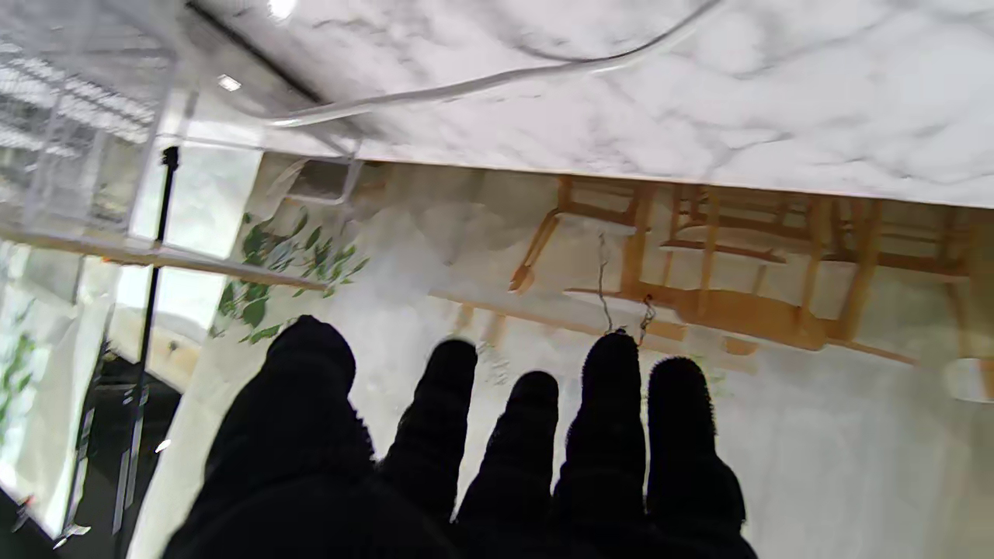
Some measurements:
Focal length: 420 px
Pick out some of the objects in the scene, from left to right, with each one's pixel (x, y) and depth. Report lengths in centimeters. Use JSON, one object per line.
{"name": "green leafy plant", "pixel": [241, 301], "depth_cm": 92.5}
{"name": "wooden chair", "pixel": [629, 221], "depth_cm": 65.3}
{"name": "wooden chair", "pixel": [799, 223], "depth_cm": 58.7}
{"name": "wooden chair", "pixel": [949, 241], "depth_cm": 53.2}

